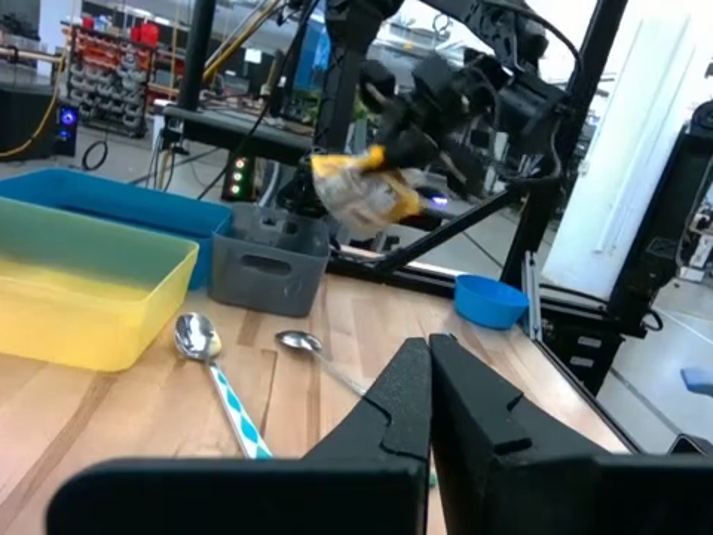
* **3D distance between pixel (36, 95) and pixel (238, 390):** 4306 mm
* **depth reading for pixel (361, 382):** 476 mm
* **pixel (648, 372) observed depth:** 2775 mm
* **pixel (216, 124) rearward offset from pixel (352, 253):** 363 mm
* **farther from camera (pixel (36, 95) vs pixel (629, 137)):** pixel (36, 95)
